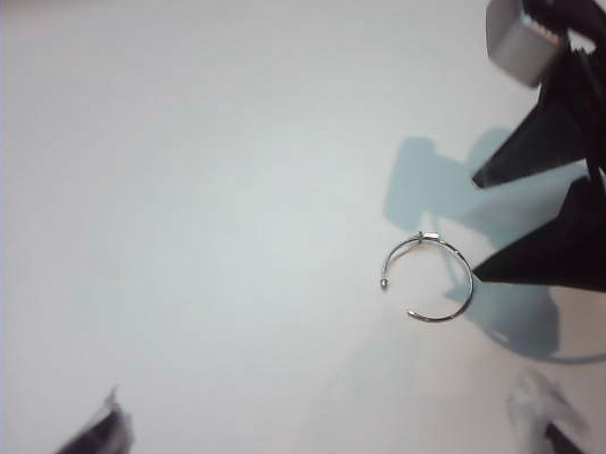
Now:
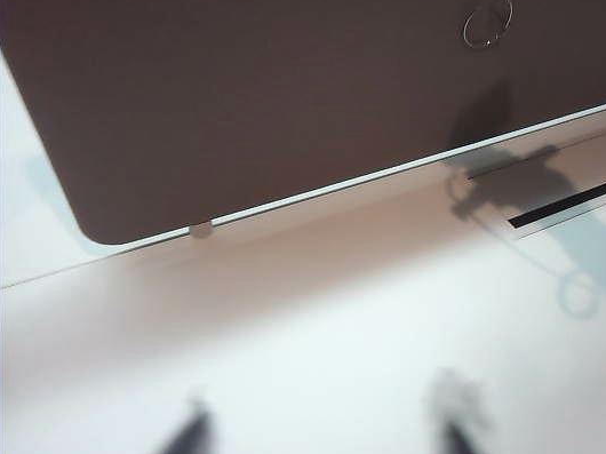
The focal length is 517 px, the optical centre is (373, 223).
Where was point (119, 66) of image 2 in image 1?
out of view
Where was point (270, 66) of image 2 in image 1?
out of view
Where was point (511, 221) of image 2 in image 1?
out of view
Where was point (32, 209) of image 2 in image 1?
out of view
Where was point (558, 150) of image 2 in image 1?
out of view
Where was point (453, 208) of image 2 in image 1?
out of view
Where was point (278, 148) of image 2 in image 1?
out of view
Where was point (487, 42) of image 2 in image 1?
out of view
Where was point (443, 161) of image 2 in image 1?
out of view
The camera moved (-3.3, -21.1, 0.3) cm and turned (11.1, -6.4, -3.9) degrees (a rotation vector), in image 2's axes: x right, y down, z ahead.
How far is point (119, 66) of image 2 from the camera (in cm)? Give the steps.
Same point in image 1: out of view, so can't triangulate
Depth ≈ 37.3 cm
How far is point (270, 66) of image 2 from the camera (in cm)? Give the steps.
Same point in image 1: out of view, so can't triangulate
Depth ≈ 43.6 cm
